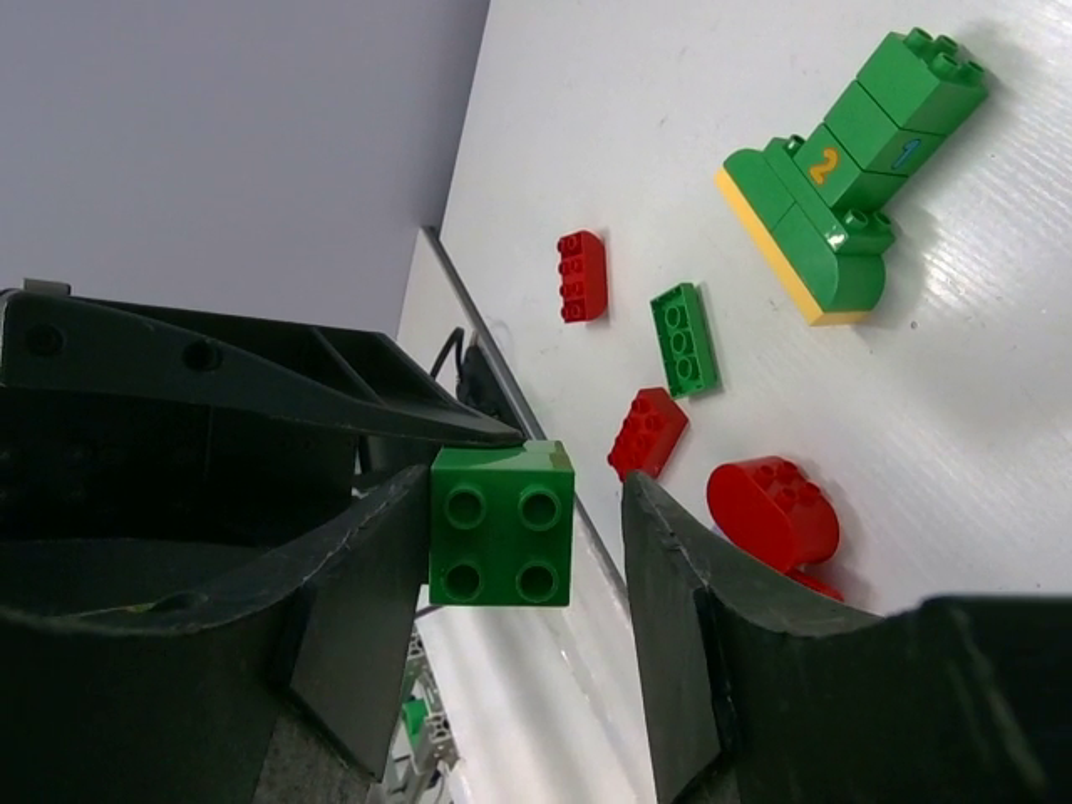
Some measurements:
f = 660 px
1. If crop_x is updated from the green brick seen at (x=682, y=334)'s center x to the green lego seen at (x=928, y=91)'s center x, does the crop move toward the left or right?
right
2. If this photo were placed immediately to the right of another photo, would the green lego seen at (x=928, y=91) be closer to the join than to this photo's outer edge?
no
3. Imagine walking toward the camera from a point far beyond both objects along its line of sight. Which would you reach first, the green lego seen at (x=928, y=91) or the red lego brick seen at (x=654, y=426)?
the red lego brick
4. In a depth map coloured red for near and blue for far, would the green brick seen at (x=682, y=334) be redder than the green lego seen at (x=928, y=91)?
no
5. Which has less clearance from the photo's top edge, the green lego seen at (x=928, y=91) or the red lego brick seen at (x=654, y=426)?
the green lego
